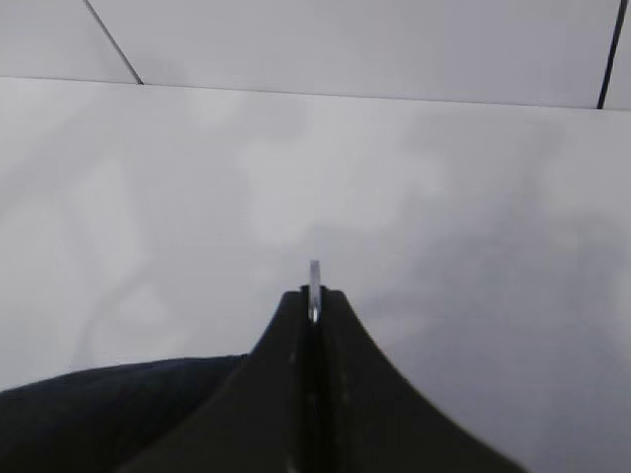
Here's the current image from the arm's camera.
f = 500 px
The depth of the spot at (561, 423) is 8.9 inches.
Between the spot at (621, 71) and the spot at (7, 212), the nearer to the camera turns out to be the spot at (621, 71).
In camera coordinates, the spot at (77, 304) has a depth of 13.7 inches.
Depth comparison of the spot at (275, 132) and the spot at (243, 449): the farther is the spot at (275, 132).
The camera sees the spot at (590, 215) at a depth of 11.0 inches.
The 3D distance between the spot at (561, 423) and the spot at (7, 212) comes to 17.2 inches.
